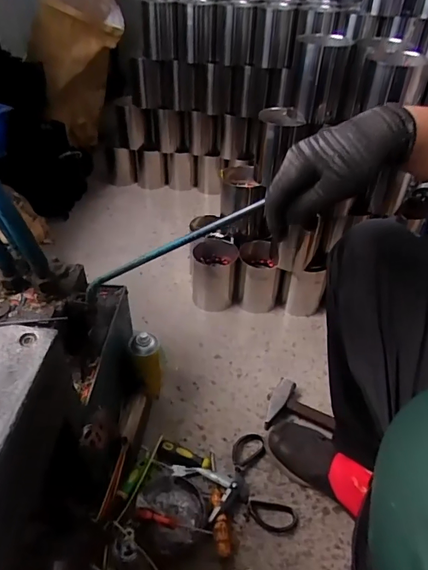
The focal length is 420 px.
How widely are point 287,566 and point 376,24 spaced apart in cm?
132.3

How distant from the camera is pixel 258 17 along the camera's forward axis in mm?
1223

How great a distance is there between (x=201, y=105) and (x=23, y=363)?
3.953 ft

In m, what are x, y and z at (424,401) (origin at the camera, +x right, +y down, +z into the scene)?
(0.208, 0.115, 0.423)

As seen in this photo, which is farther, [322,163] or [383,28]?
[383,28]

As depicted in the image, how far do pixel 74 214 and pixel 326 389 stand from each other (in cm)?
102.5

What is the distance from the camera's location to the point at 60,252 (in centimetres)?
132.0

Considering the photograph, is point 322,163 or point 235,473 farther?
point 235,473

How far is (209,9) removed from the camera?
1.221 m

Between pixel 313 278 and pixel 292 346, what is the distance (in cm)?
18.1

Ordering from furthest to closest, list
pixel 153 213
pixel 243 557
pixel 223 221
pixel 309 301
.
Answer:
pixel 153 213, pixel 309 301, pixel 243 557, pixel 223 221

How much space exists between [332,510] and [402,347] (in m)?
0.422

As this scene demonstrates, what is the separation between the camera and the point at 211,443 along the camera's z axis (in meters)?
0.881

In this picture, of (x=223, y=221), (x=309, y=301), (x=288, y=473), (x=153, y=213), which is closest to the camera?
(x=223, y=221)

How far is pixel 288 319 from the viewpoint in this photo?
3.796 ft

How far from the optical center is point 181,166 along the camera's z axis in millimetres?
1636

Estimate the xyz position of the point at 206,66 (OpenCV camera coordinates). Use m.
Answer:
(-0.024, -0.693, 1.328)

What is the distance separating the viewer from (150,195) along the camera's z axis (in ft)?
5.347

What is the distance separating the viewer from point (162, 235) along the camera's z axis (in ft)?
4.655

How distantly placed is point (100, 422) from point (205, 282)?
1.747 ft

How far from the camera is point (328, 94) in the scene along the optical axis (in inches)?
37.42

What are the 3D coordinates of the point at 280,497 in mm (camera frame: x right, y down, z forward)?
(125, 397, 805)

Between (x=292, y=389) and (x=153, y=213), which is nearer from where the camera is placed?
(x=292, y=389)
